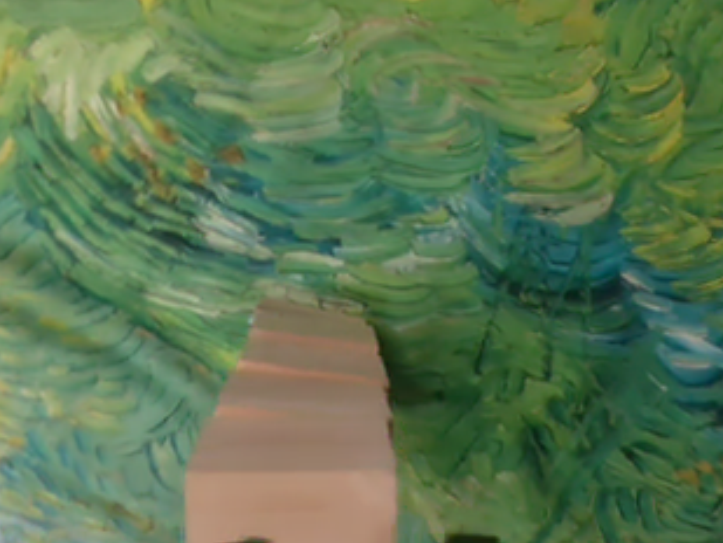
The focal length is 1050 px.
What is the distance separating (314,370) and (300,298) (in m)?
0.174

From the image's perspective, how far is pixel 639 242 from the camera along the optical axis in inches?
23.33

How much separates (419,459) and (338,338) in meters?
0.144

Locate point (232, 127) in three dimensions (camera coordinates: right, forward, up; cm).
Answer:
(-7.0, 57.8, 7.9)

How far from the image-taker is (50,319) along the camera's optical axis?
58.2 cm

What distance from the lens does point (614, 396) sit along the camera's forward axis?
23.64 inches

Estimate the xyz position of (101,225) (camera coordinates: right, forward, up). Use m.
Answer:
(-0.142, 0.580, 0.025)

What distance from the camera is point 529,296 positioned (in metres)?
0.593

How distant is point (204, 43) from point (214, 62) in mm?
11

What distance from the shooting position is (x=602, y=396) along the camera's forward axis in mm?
600

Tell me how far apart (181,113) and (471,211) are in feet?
0.553

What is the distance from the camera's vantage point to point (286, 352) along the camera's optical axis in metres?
0.441

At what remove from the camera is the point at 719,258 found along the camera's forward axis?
59.6 cm

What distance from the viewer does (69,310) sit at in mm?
582

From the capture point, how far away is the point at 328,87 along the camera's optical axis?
1.898ft

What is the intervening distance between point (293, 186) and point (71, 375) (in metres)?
0.161

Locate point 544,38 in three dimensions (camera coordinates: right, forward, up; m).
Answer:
(0.101, 0.581, 0.129)

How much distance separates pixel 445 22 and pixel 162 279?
21.0cm
